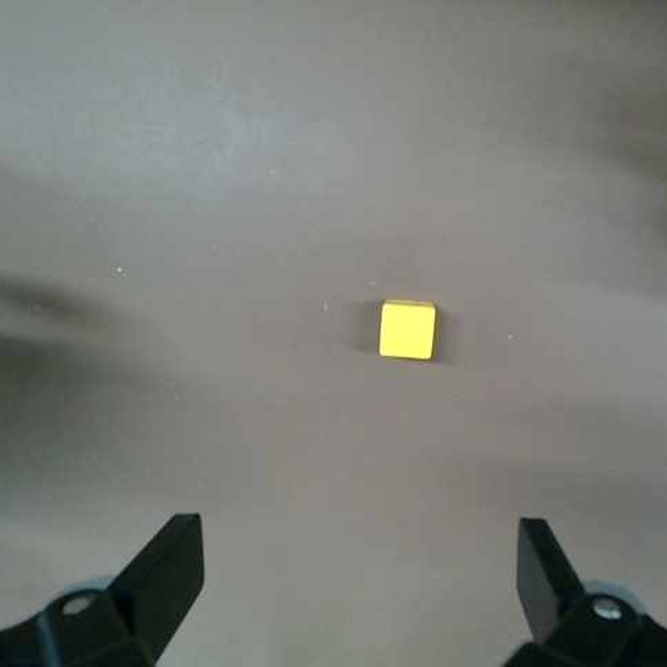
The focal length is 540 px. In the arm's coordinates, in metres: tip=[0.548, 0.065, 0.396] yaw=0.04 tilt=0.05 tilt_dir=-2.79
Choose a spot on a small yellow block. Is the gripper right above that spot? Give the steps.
Small yellow block: at (407, 330)
Going straight down, the gripper lands at: (405, 349)
Error right in the image ~ 0.003 m
Error up in the image ~ 0.018 m
Image right, in the arm's axes = (cos(yaw), sin(yaw)) = (cos(0.04), sin(0.04)) = (0.999, 0.040)
Image up, in the arm's axes = (-sin(yaw), cos(yaw)) = (-0.040, 0.999)
Move = error right * image right + error up * image up = 0.003 * (0.999, 0.040) + 0.018 * (-0.040, 0.999) = (0.002, 0.018) m
New position = tip + move = (0.548, 0.065) + (0.002, 0.018) = (0.550, 0.083) m
Length of the move = sqrt(0.002**2 + 0.018**2) = 0.018 m
Lined up (within 0.02 m)? 0.018 < 0.02, so yes
